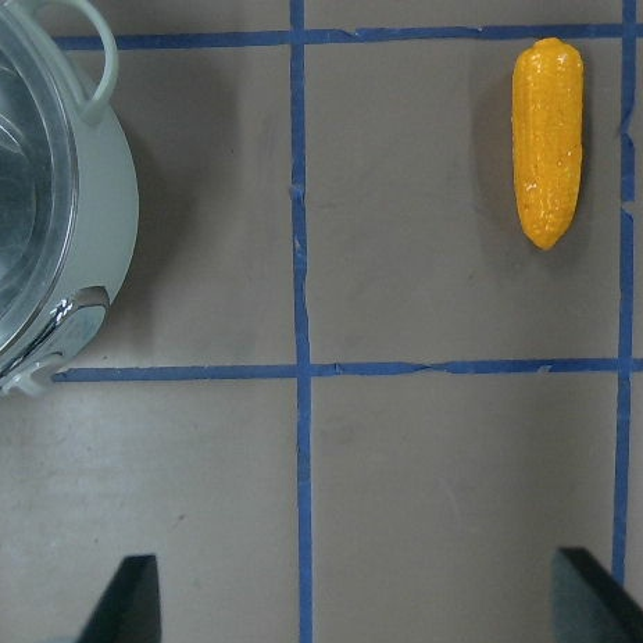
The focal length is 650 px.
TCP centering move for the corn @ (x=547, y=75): 14.6cm to the right, then 19.5cm up
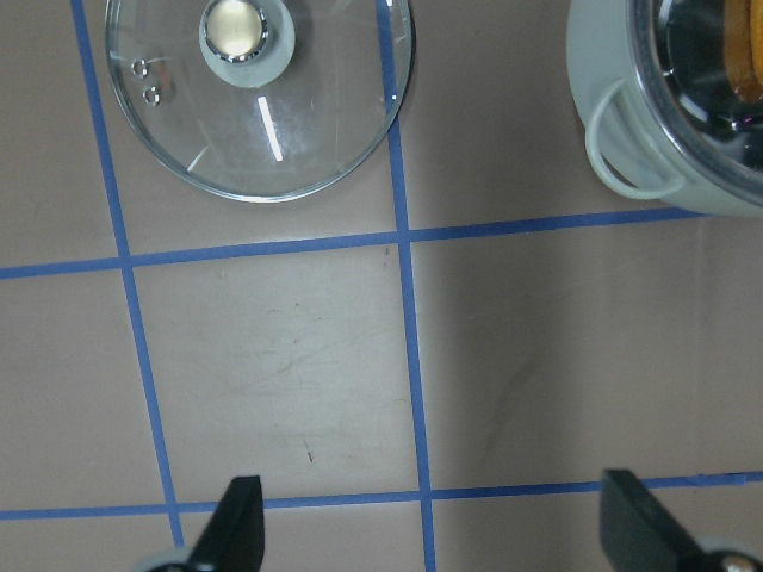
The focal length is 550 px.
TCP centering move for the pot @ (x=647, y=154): 14.4cm to the right, then 11.8cm up
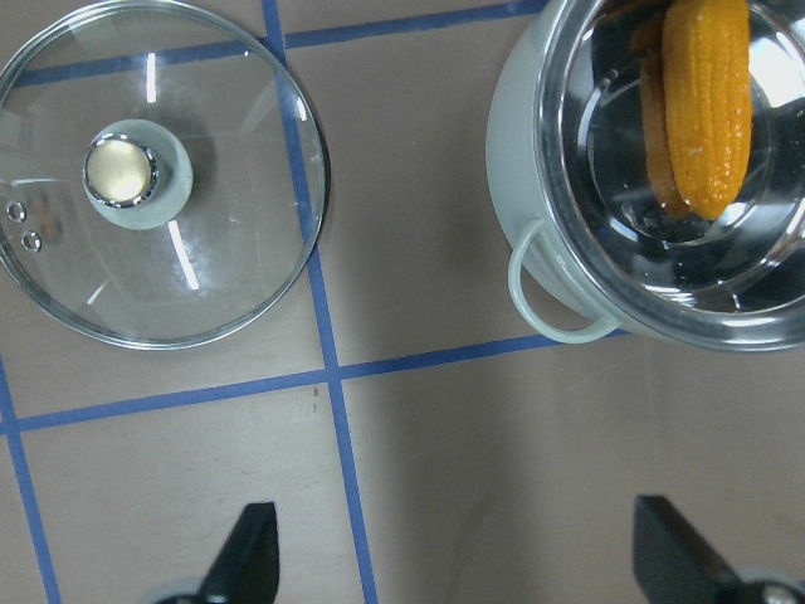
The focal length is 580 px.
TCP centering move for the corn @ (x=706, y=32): 15.7cm to the right, then 19.2cm up
